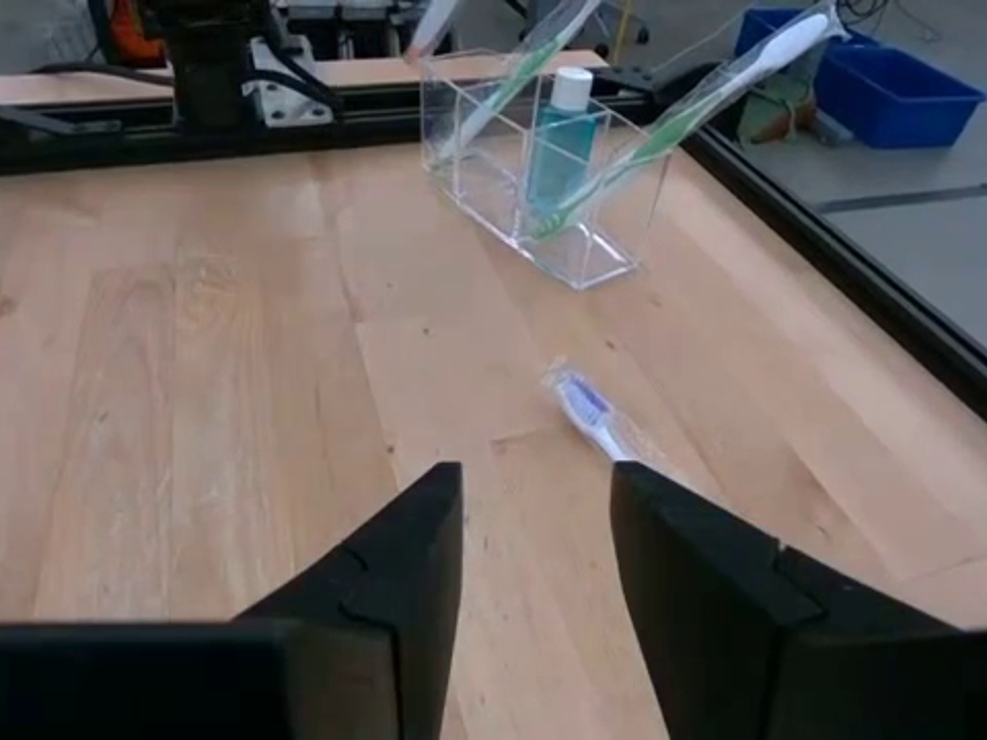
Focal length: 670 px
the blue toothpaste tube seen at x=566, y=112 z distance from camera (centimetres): 41
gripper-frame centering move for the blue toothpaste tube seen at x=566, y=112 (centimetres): 5 to the right, then 6 up
